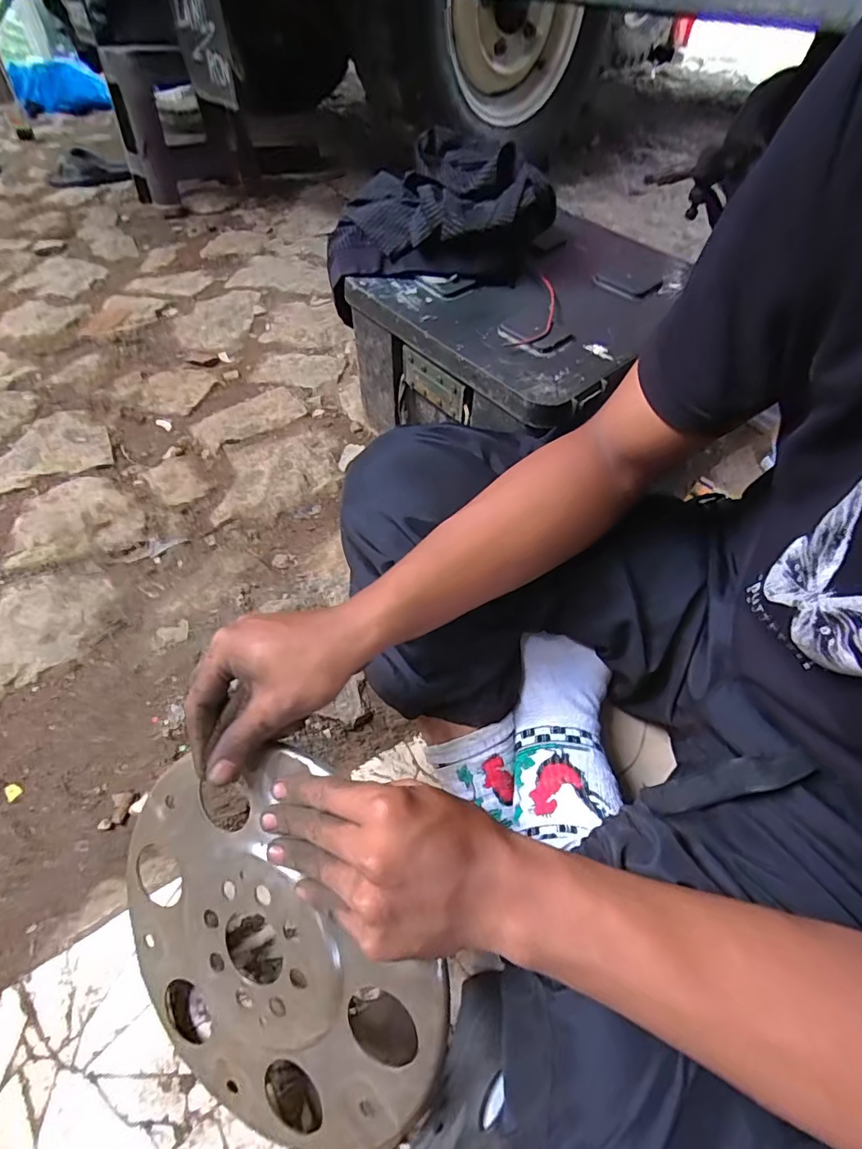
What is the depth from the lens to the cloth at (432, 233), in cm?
65.0
